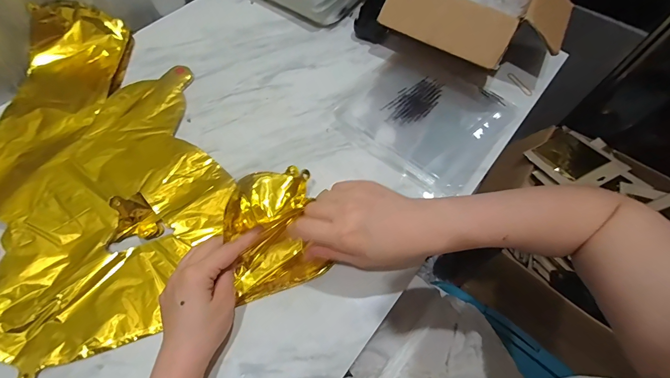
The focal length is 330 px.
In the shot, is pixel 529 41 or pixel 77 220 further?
pixel 529 41

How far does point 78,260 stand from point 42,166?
5.64 inches

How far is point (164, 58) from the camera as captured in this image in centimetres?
53.2

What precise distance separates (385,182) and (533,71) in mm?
353

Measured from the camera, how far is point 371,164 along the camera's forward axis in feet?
1.488

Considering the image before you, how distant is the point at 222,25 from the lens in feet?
1.902

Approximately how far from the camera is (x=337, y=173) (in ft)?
1.454

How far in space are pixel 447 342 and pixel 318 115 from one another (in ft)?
1.352

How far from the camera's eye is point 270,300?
0.361 meters

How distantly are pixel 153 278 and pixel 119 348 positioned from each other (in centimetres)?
7.3

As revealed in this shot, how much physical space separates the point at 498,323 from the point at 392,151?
1.454 ft

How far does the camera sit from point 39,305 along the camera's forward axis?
1.129ft

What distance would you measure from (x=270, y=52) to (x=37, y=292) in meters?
0.450

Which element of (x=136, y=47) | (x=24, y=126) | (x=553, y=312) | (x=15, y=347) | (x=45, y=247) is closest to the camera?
(x=15, y=347)

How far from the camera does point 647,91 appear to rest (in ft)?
3.570

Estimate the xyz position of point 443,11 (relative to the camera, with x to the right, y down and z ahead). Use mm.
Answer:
(160, -261, 480)

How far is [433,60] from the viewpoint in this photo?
1.817ft

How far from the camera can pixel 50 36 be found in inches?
19.72

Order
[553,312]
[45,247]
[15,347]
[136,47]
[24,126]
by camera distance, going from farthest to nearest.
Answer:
[553,312], [136,47], [24,126], [45,247], [15,347]

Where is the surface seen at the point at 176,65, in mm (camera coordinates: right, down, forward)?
(-252, -196, 518)

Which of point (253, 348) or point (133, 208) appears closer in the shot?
point (253, 348)

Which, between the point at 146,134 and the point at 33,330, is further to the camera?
the point at 146,134

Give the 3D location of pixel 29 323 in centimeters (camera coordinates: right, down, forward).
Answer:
(-31.5, 13.9, 33.6)
